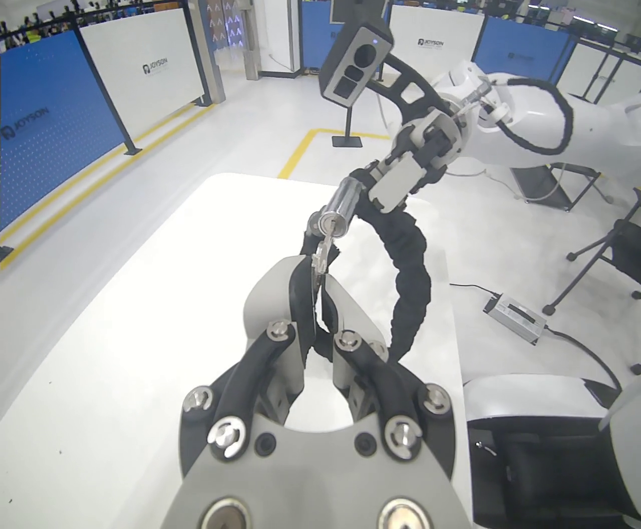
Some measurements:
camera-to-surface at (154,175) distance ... 204 centimetres
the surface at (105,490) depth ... 23 centimetres
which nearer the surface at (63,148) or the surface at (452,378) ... The surface at (452,378)
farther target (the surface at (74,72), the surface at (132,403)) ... The surface at (74,72)
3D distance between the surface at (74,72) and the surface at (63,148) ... 60 centimetres
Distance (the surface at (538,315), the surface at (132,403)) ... 144 centimetres
